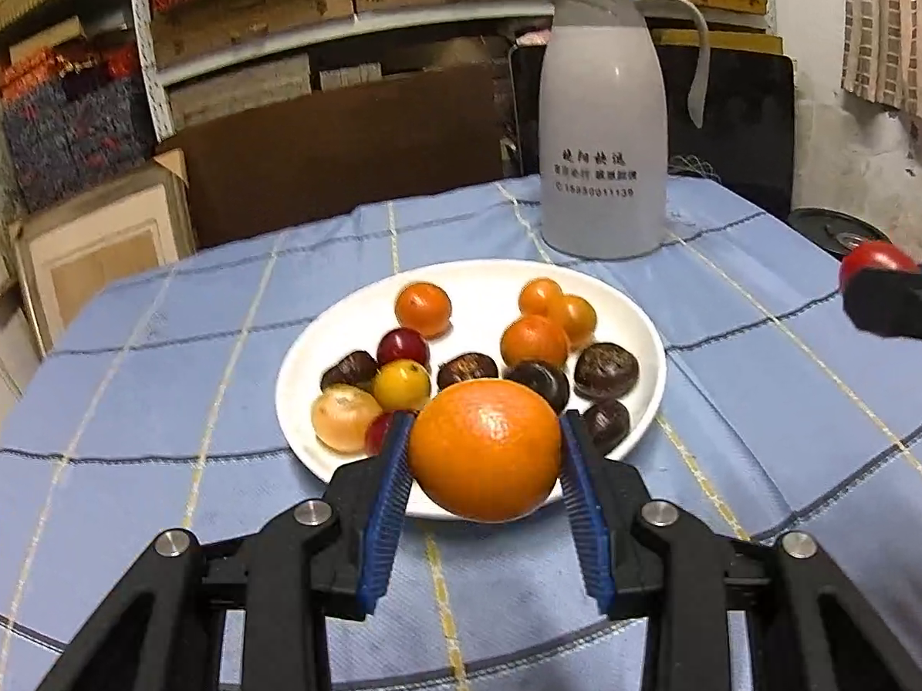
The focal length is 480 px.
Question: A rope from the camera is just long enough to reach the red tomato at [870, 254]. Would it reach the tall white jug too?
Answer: no

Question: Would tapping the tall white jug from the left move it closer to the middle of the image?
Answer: no

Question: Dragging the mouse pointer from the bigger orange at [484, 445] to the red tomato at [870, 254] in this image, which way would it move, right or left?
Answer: right

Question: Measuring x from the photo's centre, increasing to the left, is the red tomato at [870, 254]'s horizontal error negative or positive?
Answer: negative

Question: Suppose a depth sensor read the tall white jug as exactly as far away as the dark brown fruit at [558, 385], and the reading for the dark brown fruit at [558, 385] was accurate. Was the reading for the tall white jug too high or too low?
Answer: too low

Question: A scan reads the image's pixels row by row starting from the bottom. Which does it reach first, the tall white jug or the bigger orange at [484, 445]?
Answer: the bigger orange

